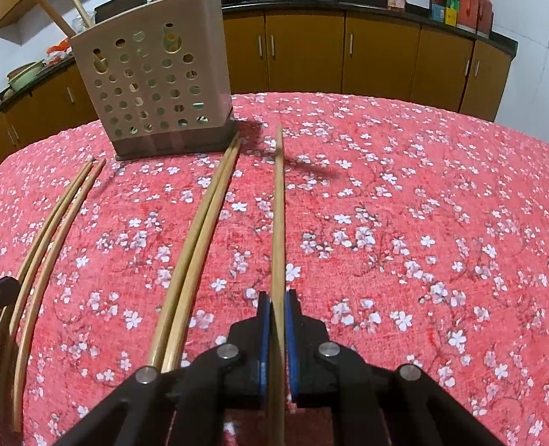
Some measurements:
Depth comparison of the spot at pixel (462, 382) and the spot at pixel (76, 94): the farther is the spot at pixel (76, 94).
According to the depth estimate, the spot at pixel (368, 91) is 125 centimetres from the camera.
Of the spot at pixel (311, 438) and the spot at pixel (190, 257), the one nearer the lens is the spot at pixel (311, 438).
